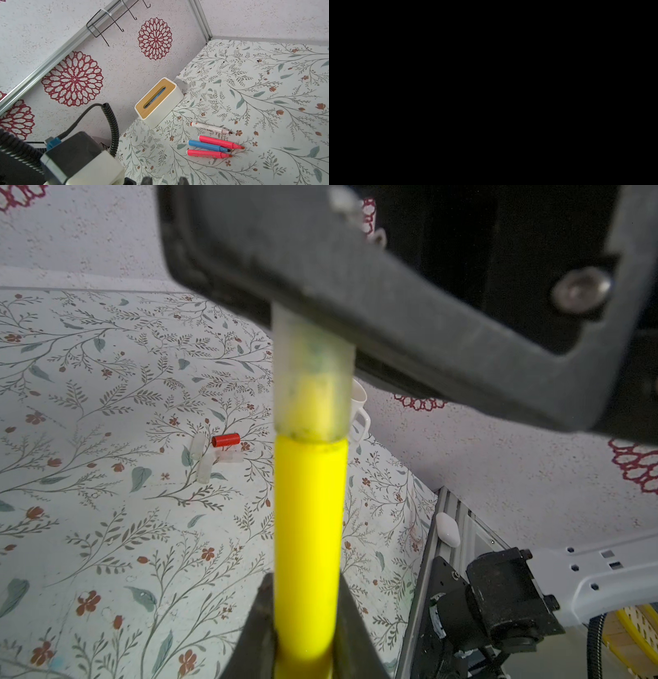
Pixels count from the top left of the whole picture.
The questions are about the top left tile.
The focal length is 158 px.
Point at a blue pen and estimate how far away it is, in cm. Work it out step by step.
Pixel: (206, 146)
Opposite edges: (188, 142), (229, 151)
Size in pixels = √((229 − 188)² + (151 − 142)²) = 42 px
Physical size ≈ 11.3 cm
Distance from the camera = focal length × physical size / size in pixels = 158 × 11.3 / 42 = 42.5 cm
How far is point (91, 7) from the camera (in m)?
0.566
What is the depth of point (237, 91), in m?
0.493
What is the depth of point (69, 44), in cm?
54.7
